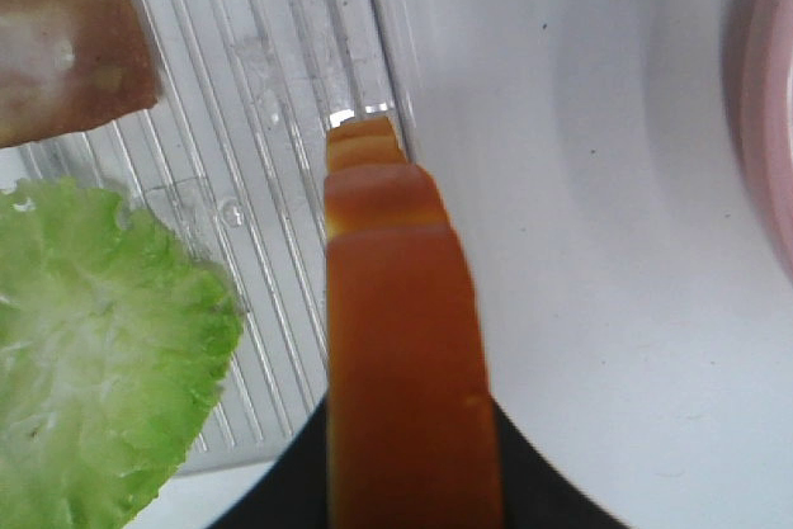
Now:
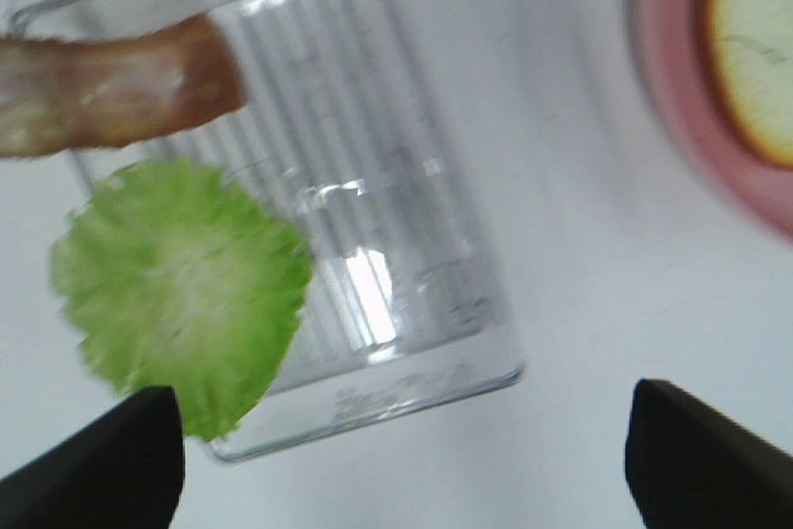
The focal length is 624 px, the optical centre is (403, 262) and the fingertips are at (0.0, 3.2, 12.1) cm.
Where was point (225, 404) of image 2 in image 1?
[101, 514]
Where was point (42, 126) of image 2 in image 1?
out of view
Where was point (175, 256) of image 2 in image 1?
[42, 321]
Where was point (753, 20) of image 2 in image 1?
out of view
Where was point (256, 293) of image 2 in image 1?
[162, 359]
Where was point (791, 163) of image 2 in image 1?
out of view
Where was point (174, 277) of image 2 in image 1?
[38, 350]
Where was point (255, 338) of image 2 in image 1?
[158, 415]
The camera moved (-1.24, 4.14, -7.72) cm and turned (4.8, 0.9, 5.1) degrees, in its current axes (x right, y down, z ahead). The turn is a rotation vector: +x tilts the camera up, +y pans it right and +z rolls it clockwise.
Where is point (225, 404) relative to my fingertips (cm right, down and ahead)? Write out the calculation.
Match in image 1: (101, 514)
Lens distortion: small
With the camera's turn undone = (101, 514) rotated by (-4.8, -0.9, -5.1) degrees = (103, 607)
Disparity in y = 607 - 404 = 203 px
Pixels from centre = 607 - 262 = 345 px
Depth = (focal length · move down - pixels from centre · move ahead) / disparity = (624 · 4.14 - 345 · (-7.72)) / 203 = (2583.36 - (-2663.4)) / 203 = 5246.76 / 203 = 25.8 cm
Right of the camera = (x - centre x) · depth / focal length = (225 - 403) · 25.8 / 624 = -7.4 cm
Down from the camera = (y - centre y) · depth / focal length = (404 - 262) · 25.8 / 624 = 5.9 cm
From the fingertips = (right, down, depth) - fingertips = (-7.4, 5.9, 25.8) - (0.0, 3.2, 12.1) = (-7.4, 2.7, 13.7) cm
If I closed now, would that point be between the fingertips? no
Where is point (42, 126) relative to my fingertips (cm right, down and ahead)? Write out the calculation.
Match in image 1: out of view, so can't triangulate
Estimated depth ≈ 21.3 cm
Right of the camera = (x - centre x) · depth / focal length = (42 - 403) · 21.3 / 624 = -12.3 cm
Down from the camera = (y - centre y) · depth / focal length = (126 - 262) · 21.3 / 624 = -4.6 cm
From the fingertips = (right, down, depth) - fingertips = (-12.3, -4.6, 21.3) - (0.0, 3.2, 12.1) = (-12.3, -7.8, 9.2) cm
If I closed now, would that point be between the fingertips? no
